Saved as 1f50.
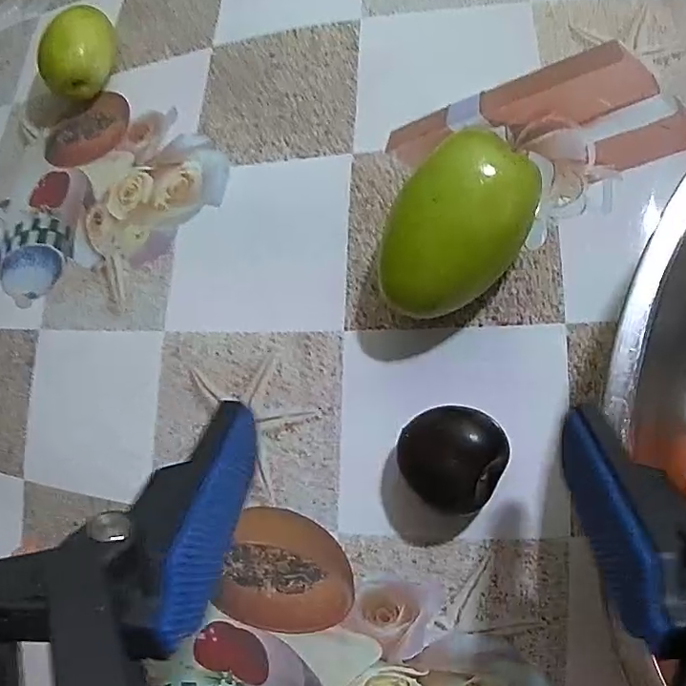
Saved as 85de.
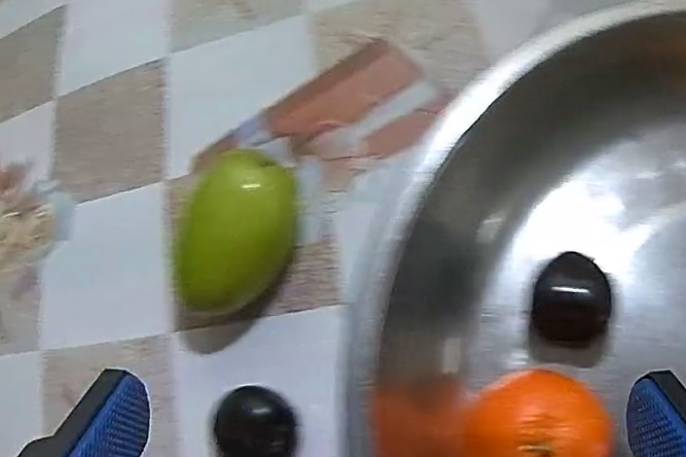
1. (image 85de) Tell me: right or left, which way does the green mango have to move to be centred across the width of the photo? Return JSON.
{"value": "right"}
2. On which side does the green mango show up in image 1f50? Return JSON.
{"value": "right"}
